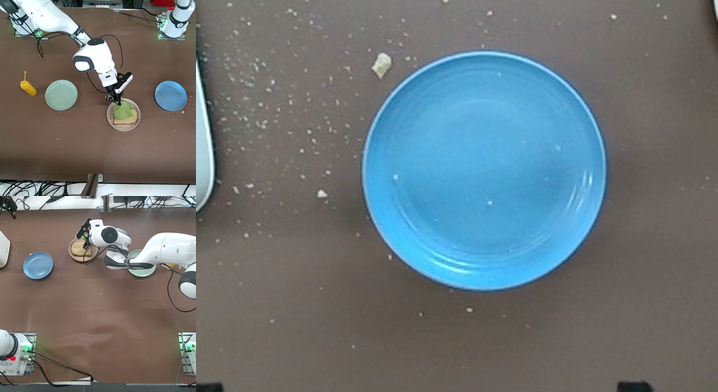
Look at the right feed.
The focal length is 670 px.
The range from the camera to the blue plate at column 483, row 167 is 556 mm.
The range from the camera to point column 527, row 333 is 597 mm.
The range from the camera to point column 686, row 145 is 554 mm.
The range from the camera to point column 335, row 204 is 572 mm.
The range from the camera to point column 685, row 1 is 526 mm.
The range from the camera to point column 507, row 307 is 592 mm.
